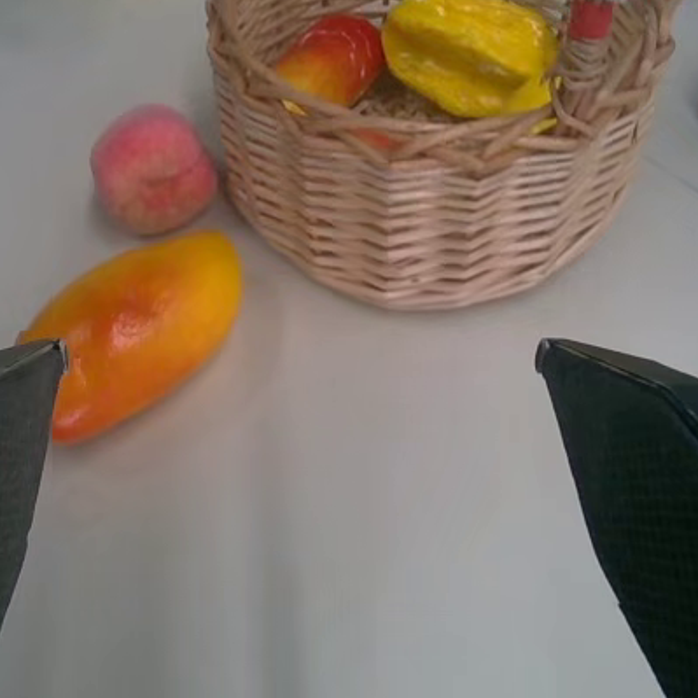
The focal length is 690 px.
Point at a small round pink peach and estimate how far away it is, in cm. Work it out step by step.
Pixel: (149, 161)
Edge pixels: (102, 204), (198, 140)
Span in pixels = sqrt((198 - 102)**2 + (204 - 140)**2) = 115 px
True span ~ 5.4 cm
Depth = focal length * true span / span in pixels = 690 * 5.4 / 115 = 32.4 cm
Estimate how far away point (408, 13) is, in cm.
35.4
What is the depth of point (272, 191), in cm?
29.8
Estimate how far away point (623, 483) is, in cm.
8.0
